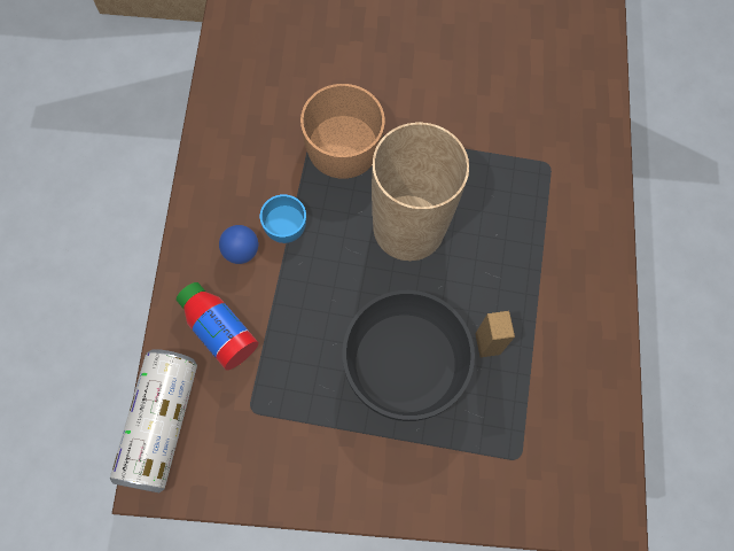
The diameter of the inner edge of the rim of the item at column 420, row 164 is 0.09 m.
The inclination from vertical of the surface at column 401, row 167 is 2 degrees.
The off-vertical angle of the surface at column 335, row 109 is 6 degrees.
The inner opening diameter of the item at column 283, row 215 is 0.05 m.
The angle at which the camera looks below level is 71 degrees.
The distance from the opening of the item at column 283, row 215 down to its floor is 0.02 m.
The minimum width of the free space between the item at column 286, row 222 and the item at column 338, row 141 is 0.05 m.
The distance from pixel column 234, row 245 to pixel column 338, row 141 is 0.19 m.
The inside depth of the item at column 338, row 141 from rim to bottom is 0.06 m.
